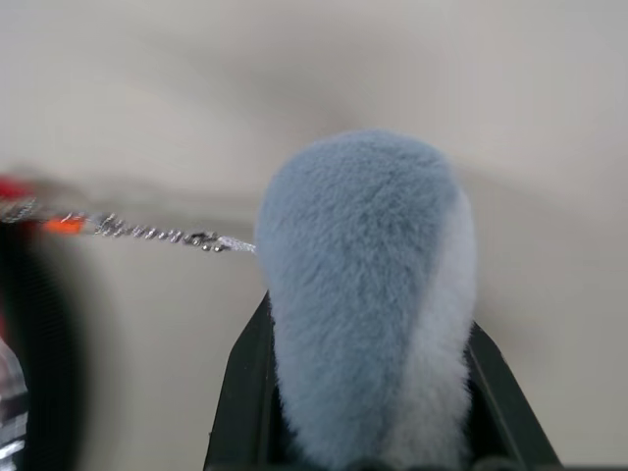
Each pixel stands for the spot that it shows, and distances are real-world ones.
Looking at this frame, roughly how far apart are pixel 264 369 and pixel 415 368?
2.4cm

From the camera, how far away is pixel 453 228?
63mm

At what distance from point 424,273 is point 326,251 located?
0.62 inches

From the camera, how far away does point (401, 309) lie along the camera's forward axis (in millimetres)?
59

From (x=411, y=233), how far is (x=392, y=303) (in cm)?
1.2

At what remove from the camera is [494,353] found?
0.224 feet

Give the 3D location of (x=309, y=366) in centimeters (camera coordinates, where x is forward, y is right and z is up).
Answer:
(6.0, 0.0, -2.0)

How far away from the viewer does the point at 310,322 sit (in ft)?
0.20

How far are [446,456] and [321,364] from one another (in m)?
0.02

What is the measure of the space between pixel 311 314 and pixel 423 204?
0.03m

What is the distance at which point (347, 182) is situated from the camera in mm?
66

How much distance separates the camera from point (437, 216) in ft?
0.21

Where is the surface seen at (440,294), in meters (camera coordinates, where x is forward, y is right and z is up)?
(0.061, 0.021, -0.009)

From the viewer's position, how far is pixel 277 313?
6.6cm

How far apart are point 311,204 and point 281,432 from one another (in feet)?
0.12

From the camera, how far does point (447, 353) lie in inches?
2.38

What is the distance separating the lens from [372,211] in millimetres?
63

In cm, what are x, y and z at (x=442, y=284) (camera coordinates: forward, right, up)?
(6.1, 2.1, -0.8)
